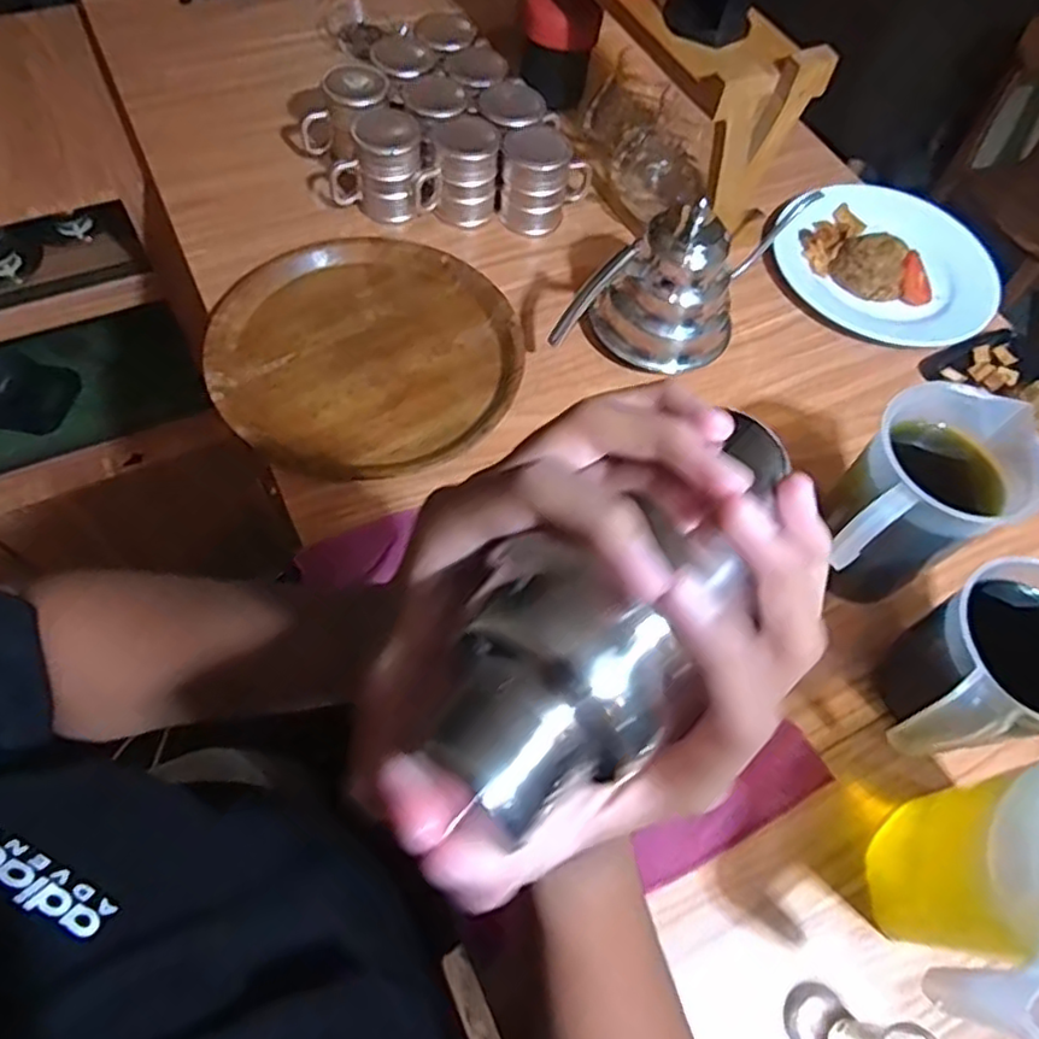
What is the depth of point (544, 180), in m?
0.758
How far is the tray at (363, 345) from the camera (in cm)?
70.9
